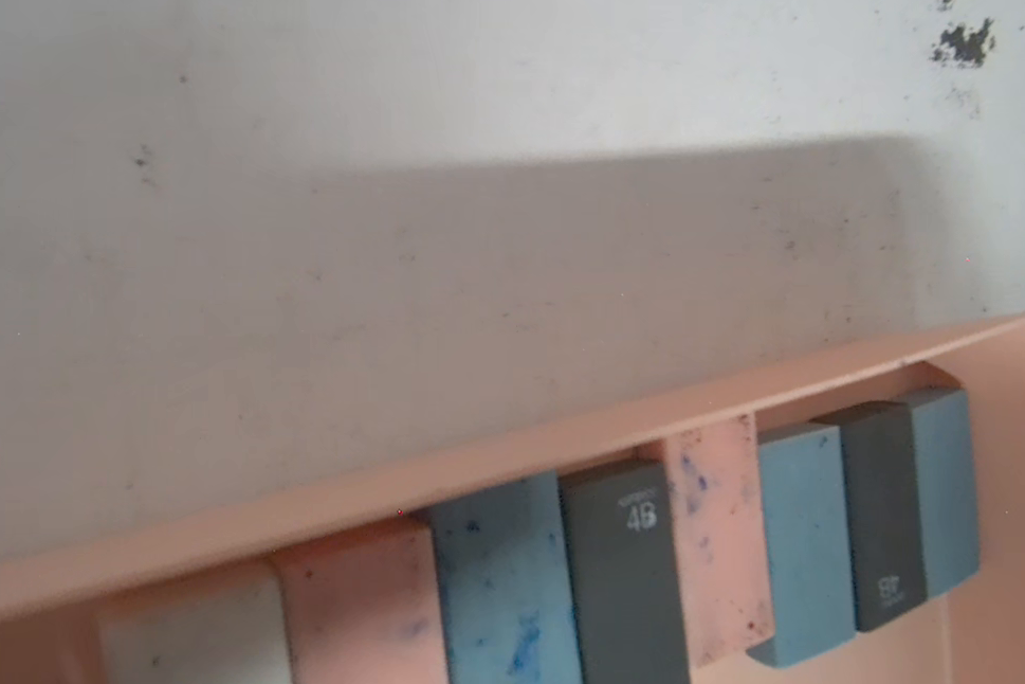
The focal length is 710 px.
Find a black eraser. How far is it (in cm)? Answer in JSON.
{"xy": [880, 471], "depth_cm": 16.0}
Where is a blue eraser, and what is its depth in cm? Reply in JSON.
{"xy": [499, 546], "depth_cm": 11.9}
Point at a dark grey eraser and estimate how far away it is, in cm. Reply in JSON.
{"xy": [619, 563], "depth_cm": 12.9}
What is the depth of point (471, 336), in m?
0.128
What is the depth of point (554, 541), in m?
0.123
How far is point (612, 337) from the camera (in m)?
0.142
